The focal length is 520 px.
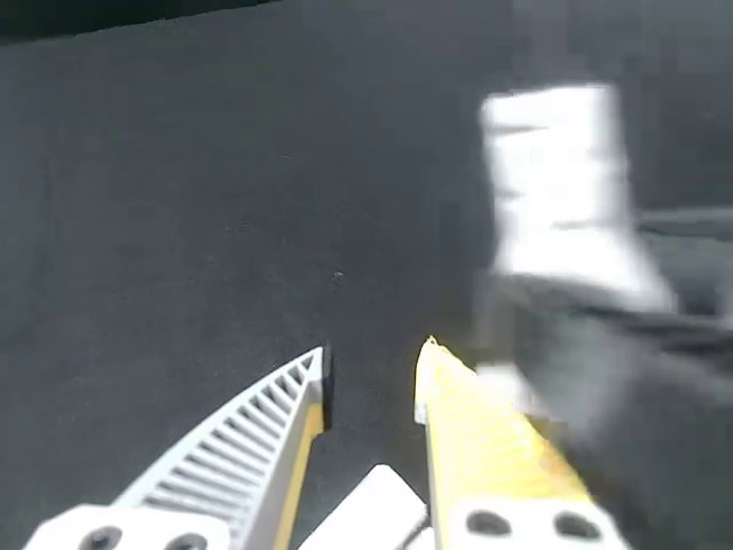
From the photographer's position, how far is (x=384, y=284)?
25.7cm

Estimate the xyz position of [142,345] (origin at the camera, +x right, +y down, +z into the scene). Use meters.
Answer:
(-0.096, 0.035, 0.236)

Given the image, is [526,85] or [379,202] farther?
[526,85]

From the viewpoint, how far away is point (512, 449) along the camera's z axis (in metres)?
0.091

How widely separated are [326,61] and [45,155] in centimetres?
18.9

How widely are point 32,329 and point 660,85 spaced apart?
15.73 inches

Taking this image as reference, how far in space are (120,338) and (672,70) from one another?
0.387m

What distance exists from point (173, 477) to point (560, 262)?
0.210 metres

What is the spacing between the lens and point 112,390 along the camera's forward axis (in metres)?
0.224

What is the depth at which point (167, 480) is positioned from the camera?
0.274 ft

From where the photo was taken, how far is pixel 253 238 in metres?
0.273

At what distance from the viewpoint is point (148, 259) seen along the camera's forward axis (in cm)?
26.4

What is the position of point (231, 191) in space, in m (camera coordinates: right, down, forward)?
(-0.068, -0.043, 0.291)

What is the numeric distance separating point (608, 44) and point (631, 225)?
0.187 metres

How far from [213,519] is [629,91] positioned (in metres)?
0.372

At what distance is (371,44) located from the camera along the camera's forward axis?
376mm

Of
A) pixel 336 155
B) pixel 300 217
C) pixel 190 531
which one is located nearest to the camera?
pixel 190 531

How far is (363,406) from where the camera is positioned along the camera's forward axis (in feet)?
0.724

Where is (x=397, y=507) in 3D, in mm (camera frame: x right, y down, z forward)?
(16, 88, 194)

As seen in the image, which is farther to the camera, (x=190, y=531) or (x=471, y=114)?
(x=471, y=114)

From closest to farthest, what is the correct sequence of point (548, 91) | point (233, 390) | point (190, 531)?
point (190, 531)
point (233, 390)
point (548, 91)

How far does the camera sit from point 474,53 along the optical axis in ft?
1.213
